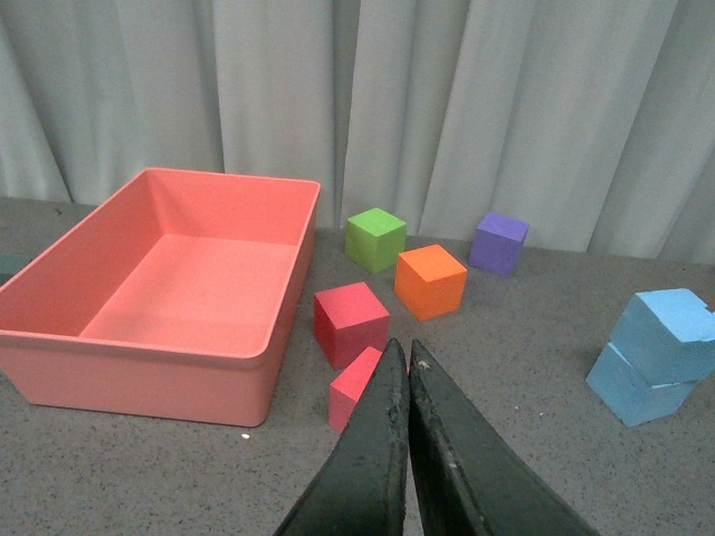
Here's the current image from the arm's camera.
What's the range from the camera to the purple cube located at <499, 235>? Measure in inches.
23.5 inches
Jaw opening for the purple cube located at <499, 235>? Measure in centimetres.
6.2 centimetres
